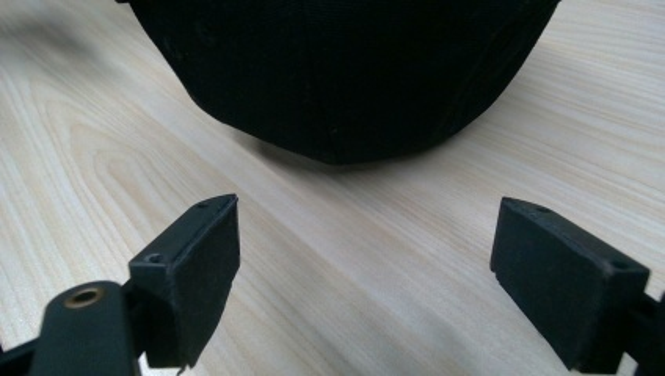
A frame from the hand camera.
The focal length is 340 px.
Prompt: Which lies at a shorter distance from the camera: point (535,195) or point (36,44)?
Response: Depth-wise, of point (535,195) and point (36,44), the nearer is point (535,195).

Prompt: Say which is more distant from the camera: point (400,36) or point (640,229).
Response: Out of point (400,36) and point (640,229), the one further from the camera is point (640,229).

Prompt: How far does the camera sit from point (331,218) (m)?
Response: In camera coordinates, point (331,218) has a depth of 0.153 m.

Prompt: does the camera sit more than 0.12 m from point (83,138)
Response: Yes.

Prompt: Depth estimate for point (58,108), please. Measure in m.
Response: The estimated depth of point (58,108) from the camera is 0.225 m.

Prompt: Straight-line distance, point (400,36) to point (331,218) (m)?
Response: The real-world distance between point (400,36) and point (331,218) is approximately 0.080 m.

